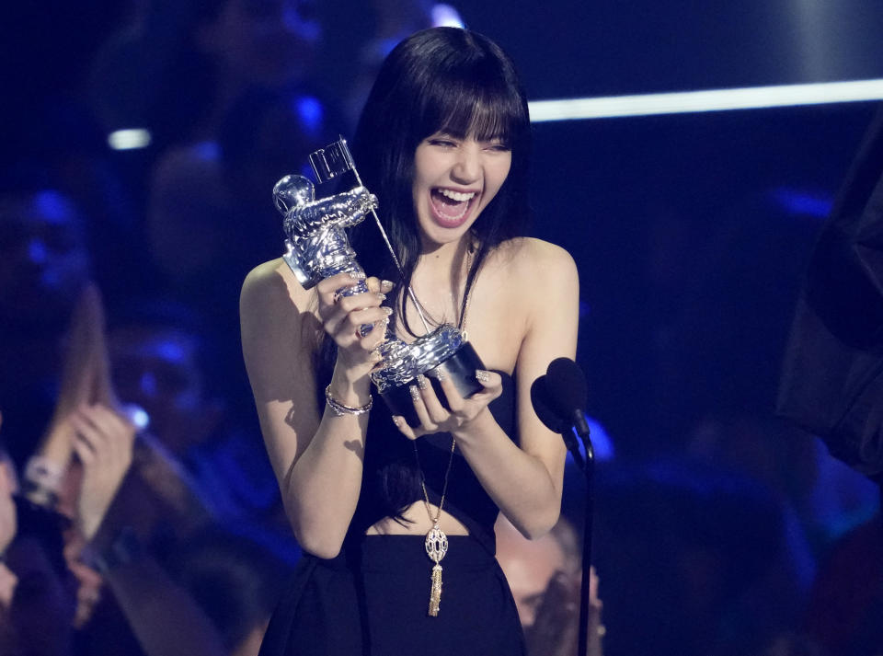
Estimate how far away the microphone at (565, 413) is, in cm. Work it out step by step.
Edge pixels: (571, 359), (580, 467)
Real size across the view ≈ 11.0 cm
Size in the image = √((580 - 571)² + (467 - 359)²) = 108 px
Focal length ≈ 9920 px
Depth = focal length × real size / size in the image = 9920 × 11.0 / 108 = 1010.4 cm
